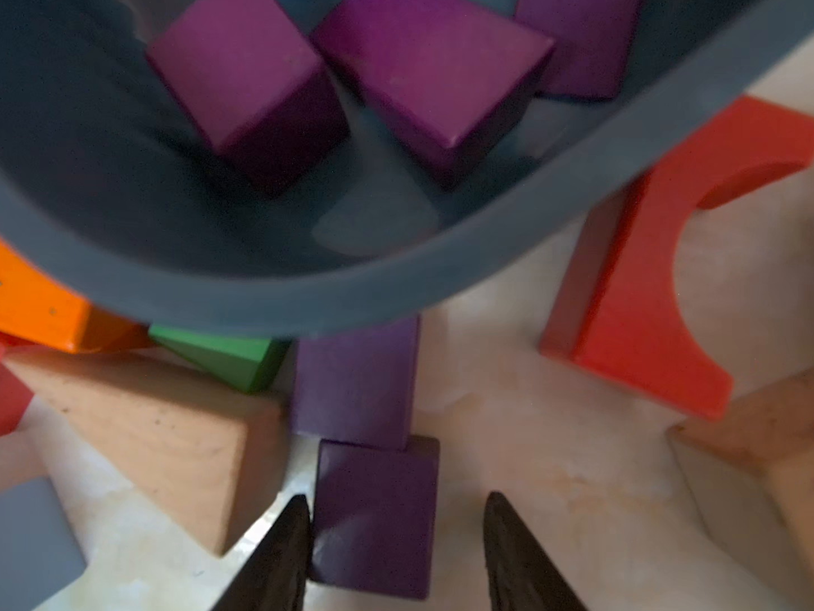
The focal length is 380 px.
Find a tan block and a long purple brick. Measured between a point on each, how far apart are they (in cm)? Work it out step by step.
Tan block: pixel (197, 441), depth ≈ 7.7 cm
Long purple brick: pixel (373, 522), depth ≈ 8.6 cm
Gap across the image ≈ 4.1 cm
Depth gap = 8.6 - 7.7 = 0.9 cm
Total distance = √(gap across the image² + depth gap²) = √(4.1² + 0.9²) = 4.2 cm
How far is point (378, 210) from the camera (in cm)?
10.4
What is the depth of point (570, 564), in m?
0.10
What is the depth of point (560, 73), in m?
0.10
